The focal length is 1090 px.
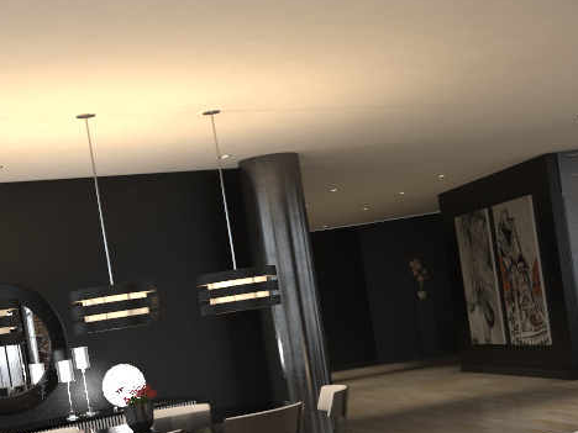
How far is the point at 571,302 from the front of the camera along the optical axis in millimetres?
13014

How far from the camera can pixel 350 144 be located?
990 cm

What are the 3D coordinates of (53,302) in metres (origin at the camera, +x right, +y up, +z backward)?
(-1.95, -0.72, -9.03)

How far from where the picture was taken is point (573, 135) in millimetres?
11755

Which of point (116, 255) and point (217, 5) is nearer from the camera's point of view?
point (217, 5)

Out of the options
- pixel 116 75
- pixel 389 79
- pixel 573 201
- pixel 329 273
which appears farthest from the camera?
pixel 329 273

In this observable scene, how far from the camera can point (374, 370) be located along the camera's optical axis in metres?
19.5

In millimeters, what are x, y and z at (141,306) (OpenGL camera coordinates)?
(-884, -540, -6512)

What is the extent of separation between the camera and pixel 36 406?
8792 mm

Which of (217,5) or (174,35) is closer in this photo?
(217,5)

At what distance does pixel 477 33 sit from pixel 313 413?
14.3 ft

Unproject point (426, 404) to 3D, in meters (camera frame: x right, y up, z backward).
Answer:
(1.63, -2.22, -12.76)

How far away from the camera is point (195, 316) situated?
32.0 ft

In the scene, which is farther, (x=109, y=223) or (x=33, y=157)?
(x=109, y=223)

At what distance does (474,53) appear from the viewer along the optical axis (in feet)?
22.2

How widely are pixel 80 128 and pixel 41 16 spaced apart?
2591mm

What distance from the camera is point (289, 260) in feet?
31.5

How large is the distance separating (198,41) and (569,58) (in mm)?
3011

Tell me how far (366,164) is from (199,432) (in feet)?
19.0

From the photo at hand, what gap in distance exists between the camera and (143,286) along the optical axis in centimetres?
655

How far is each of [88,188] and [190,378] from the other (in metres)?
1.89

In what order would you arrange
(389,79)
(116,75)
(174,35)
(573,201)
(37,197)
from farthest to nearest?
(573,201), (37,197), (389,79), (116,75), (174,35)

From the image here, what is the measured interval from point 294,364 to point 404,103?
2667 millimetres
